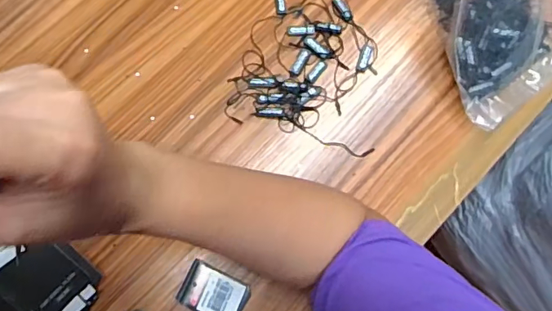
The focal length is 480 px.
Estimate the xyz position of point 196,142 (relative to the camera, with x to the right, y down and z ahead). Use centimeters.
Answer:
(-7.6, -1.2, 45.4)

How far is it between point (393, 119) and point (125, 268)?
0.949ft

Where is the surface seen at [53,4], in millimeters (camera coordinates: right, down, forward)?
(-230, -156, 482)

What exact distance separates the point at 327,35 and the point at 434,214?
0.665 ft

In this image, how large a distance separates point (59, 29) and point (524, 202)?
819 millimetres

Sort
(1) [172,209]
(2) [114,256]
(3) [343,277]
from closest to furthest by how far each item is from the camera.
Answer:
(1) [172,209]
(3) [343,277]
(2) [114,256]

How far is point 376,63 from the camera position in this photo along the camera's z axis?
0.490 m

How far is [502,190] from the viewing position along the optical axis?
38.28 inches

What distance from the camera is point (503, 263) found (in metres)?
1.044

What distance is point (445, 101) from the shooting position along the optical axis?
1.584 ft

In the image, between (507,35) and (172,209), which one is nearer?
(172,209)

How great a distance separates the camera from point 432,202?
46.2 centimetres

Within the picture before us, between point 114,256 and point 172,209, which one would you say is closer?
point 172,209

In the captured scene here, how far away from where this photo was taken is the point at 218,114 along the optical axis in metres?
0.467

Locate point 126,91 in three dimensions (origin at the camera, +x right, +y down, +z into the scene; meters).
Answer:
(-0.147, -0.063, 0.467)

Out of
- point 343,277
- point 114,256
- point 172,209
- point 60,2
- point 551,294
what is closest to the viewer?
point 172,209

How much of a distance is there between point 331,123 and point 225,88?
10.9 cm

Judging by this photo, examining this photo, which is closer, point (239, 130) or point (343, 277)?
point (343, 277)

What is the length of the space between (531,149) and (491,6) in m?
0.585

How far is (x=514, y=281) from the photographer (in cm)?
104.8

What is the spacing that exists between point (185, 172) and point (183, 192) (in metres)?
0.012

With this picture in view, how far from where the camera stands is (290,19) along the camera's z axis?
19.42 inches

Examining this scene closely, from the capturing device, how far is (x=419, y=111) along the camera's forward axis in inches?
18.97
